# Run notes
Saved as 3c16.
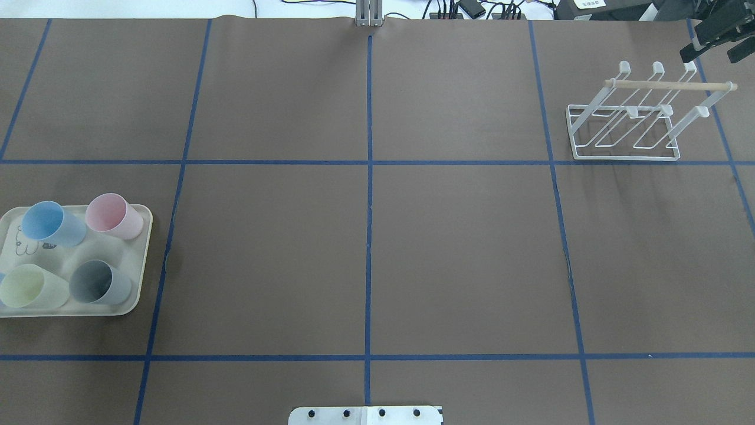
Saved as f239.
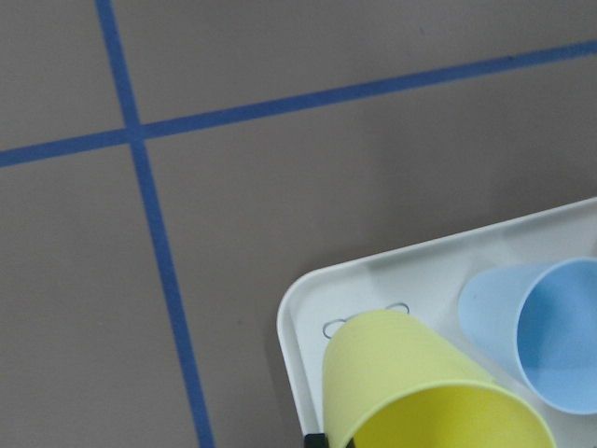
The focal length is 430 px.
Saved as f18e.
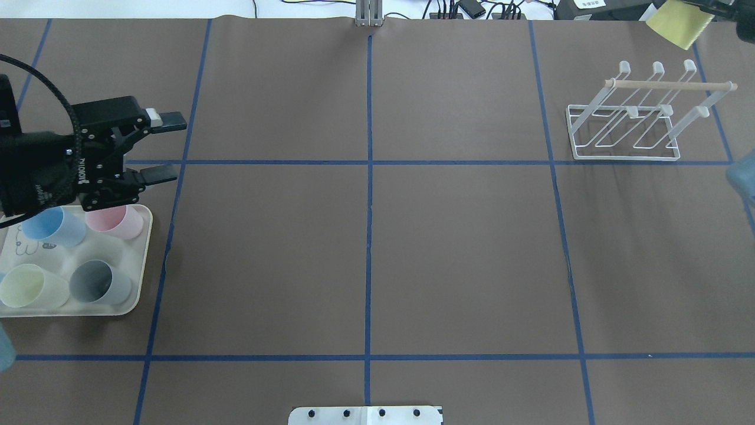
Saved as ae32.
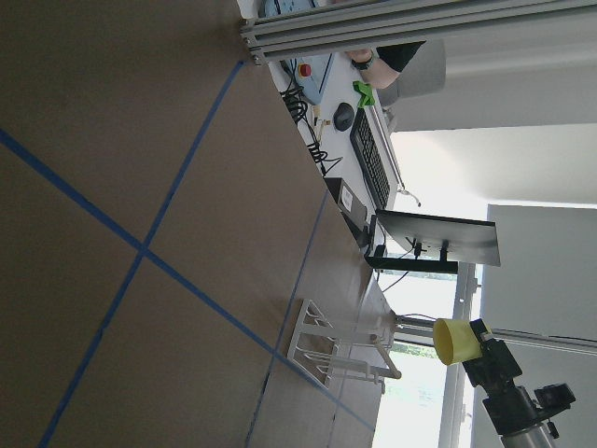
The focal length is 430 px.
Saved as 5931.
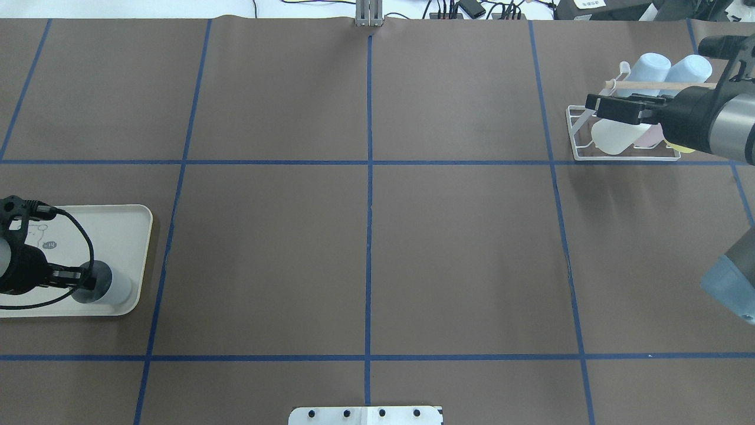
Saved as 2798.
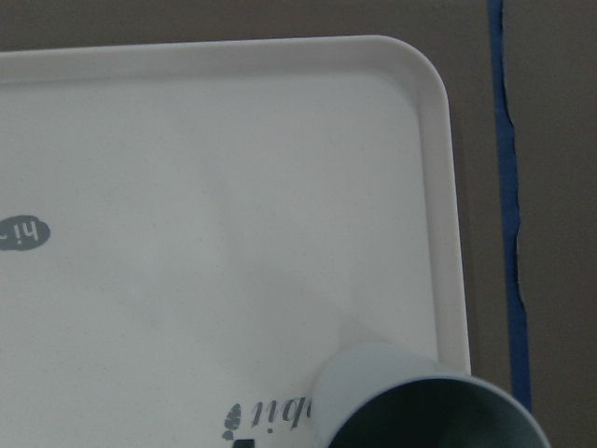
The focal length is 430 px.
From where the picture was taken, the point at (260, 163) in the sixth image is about 21.0 centimeters away.
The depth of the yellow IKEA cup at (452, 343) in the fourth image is 77.7 centimeters.
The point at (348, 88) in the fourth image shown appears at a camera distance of 136.8 centimeters.
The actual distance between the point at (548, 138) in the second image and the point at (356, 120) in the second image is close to 14.0 centimeters.
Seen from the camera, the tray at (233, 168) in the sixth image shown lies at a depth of 20.9 centimeters.
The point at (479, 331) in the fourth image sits 77.7 centimeters from the camera.
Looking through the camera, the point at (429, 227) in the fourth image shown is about 121.6 centimeters away.
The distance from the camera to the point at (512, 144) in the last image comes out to 22.1 centimeters.
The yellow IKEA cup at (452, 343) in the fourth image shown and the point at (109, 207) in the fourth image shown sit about 61.3 centimeters from each other.
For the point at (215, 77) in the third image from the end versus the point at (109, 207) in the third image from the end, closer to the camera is the point at (109, 207) in the third image from the end.
